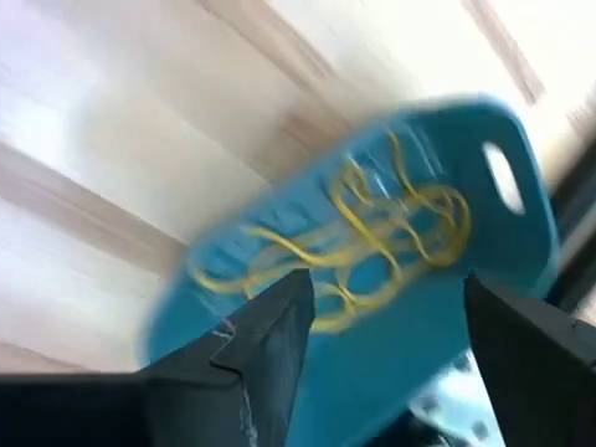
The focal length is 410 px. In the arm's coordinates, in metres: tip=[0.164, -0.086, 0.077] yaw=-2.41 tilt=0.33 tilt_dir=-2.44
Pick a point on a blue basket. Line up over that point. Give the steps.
Blue basket: pixel (374, 361)
Spot straight below the gripper: (316, 197)
Gap right in the image ≈ 0.020 m
Gap up in the image ≈ -0.078 m
Image right, in the arm's axes = (cos(yaw), sin(yaw)) = (cos(-2.41), sin(-2.41)) = (-0.744, -0.668)
Image up, in the arm's axes = (-sin(yaw), cos(yaw)) = (0.668, -0.744)
Move = gap right × image right + gap up × image up = 0.020 × (-0.744, -0.668) + (-0.078) × (0.668, -0.744) = (-0.067, 0.045) m
Target = tip + move = (0.164, -0.086) + (-0.067, 0.045) = (0.097, -0.041) m
Distance to move = √((-0.067)² + 0.045²) = 0.081 m
Lined up before moving (within 0.02 m)? 0.081 ≥ 0.02, so no
